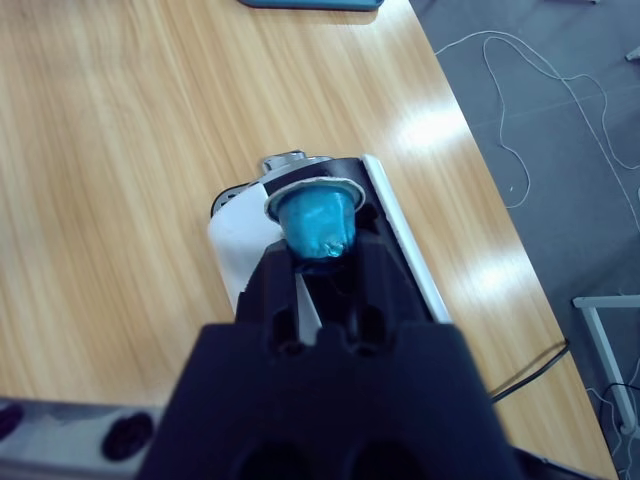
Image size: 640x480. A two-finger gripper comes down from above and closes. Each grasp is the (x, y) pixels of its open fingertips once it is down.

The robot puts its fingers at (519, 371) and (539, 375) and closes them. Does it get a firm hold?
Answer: No

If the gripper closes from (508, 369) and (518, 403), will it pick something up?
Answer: No

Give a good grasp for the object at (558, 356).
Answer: [[536, 348], [549, 378]]

